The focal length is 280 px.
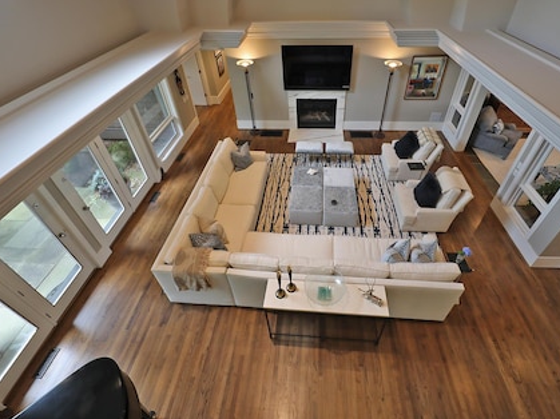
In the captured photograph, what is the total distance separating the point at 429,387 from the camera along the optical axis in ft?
10.0

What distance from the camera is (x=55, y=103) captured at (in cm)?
295

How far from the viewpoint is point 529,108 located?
8.90 ft

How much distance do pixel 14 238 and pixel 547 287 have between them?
21.5ft

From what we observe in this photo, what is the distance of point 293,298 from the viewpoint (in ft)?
10.2

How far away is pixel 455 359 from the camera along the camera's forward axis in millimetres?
3192

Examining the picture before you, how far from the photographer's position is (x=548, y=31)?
3.55 m

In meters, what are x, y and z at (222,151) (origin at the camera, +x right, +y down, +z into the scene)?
(-1.00, -1.10, 5.07)

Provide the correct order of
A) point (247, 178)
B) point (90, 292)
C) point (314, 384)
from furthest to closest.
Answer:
point (247, 178) → point (90, 292) → point (314, 384)

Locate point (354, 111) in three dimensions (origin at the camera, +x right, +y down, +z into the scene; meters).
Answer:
(1.85, -2.42, 6.39)

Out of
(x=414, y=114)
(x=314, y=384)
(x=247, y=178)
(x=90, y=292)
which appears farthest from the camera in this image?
(x=414, y=114)

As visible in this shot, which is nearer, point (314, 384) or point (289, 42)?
point (314, 384)

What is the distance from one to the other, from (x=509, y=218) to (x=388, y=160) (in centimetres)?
214

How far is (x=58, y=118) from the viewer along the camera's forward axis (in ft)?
8.85

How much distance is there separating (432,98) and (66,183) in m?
6.99

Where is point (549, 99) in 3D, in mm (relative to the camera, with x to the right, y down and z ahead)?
(2813, -1156, 2581)

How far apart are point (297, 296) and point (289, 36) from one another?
4.84 metres

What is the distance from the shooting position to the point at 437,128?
6426 mm

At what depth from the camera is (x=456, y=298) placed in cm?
308

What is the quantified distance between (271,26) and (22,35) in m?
3.94

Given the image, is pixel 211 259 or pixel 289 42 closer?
pixel 211 259

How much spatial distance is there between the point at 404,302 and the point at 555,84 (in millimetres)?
3040

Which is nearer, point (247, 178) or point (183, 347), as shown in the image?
point (183, 347)
